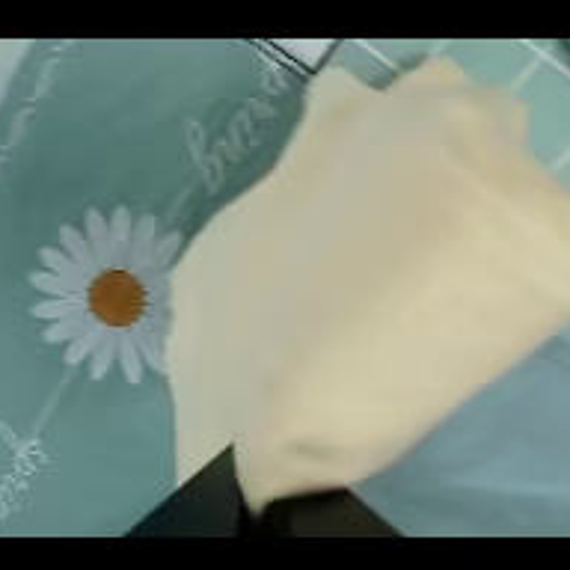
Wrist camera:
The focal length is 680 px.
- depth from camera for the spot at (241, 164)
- Roughly 0.441 m.
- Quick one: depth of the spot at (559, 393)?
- Roughly 0.442 m.
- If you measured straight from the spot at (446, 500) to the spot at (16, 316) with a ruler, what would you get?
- Roughly 0.326 m.
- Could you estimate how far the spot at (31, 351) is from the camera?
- Roughly 0.481 m.
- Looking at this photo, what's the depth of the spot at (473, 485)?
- Roughly 0.457 m.
